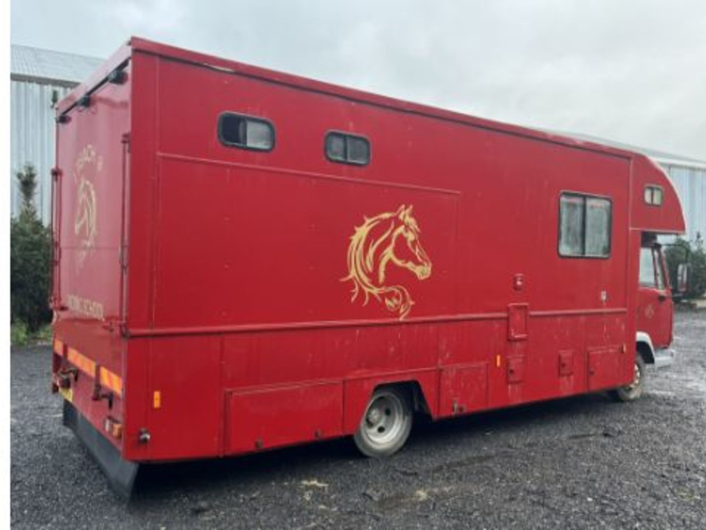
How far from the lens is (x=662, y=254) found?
820cm

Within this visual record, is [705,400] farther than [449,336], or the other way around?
[705,400]

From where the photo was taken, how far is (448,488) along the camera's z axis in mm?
4849

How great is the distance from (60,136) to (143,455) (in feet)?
10.1

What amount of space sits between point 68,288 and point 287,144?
7.49 feet

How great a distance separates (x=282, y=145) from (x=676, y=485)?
4.04 meters

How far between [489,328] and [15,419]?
16.0ft

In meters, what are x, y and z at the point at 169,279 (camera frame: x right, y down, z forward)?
(-1.20, 0.09, 4.26)

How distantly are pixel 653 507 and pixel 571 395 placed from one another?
2.35 metres

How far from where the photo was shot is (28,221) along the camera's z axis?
12.1 m

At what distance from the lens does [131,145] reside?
4136mm

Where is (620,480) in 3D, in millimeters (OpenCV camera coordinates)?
(2133, 1715, 5131)

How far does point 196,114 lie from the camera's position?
435 cm

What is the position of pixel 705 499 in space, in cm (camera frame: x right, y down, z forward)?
(263, 175, 479)

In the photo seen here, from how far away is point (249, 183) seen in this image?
15.1ft

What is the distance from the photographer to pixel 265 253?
4690 mm

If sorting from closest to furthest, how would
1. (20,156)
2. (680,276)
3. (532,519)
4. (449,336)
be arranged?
(532,519)
(449,336)
(680,276)
(20,156)

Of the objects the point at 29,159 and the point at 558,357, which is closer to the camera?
the point at 558,357

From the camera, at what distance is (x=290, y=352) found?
15.8 ft

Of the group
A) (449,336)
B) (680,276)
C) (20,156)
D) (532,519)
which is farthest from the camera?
(20,156)

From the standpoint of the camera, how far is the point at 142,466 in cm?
521

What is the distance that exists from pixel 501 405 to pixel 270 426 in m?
2.52

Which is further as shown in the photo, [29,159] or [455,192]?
[29,159]
